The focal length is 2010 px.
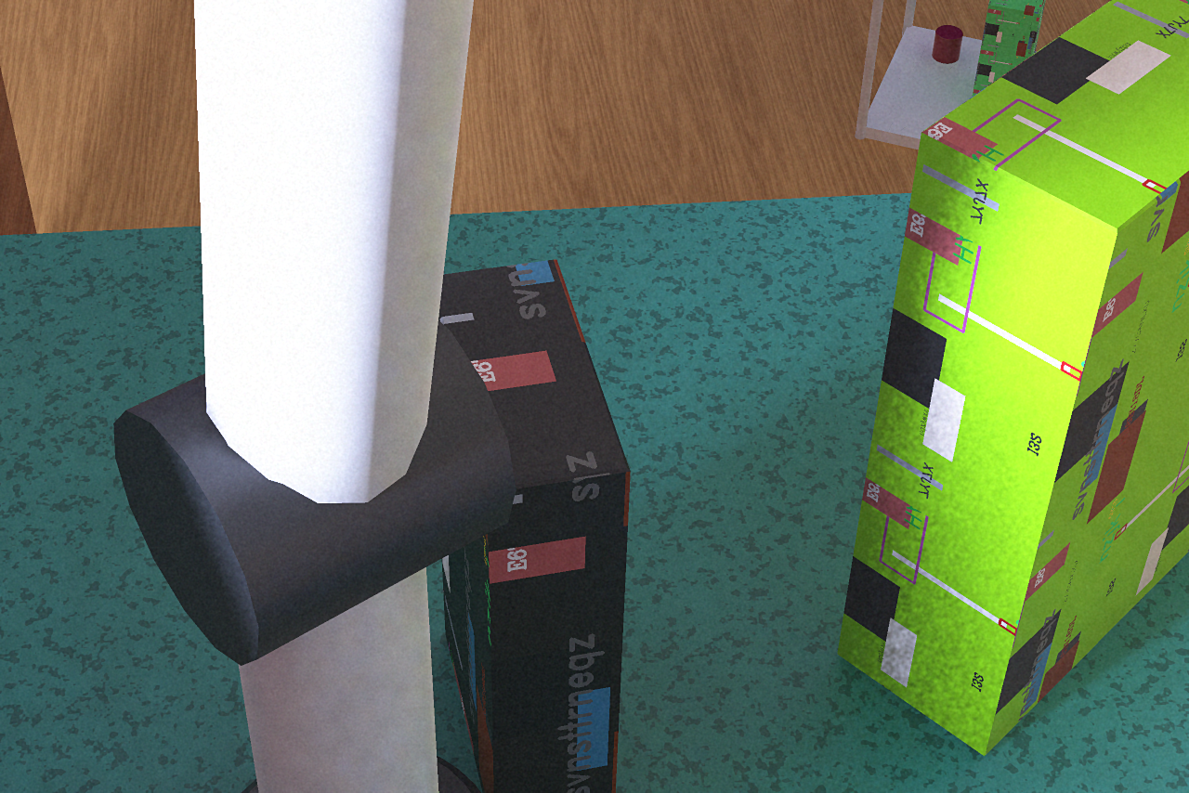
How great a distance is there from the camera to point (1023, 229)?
53.0cm

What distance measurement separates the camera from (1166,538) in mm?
694

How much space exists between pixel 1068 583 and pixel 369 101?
1.163ft

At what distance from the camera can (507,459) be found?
472 mm

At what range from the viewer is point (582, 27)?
104.62 inches

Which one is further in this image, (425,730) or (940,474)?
(940,474)

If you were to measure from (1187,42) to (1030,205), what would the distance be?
8.9 centimetres

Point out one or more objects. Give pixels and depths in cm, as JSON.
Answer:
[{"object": "box", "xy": [551, 550], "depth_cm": 54.0}]

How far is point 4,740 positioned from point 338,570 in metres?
0.255

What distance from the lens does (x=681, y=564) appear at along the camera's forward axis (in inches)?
28.29

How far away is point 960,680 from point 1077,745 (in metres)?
0.051

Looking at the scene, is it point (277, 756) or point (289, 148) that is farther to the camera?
point (277, 756)

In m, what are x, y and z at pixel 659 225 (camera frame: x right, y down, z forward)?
(0.028, -0.073, 0.860)

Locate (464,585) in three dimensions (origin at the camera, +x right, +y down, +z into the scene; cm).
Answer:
(-3.9, 5.7, 60.6)

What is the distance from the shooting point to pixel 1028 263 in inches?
21.06

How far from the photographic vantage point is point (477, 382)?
1.530 feet

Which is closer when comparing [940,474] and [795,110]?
[940,474]

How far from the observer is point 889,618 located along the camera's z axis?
65.8 centimetres
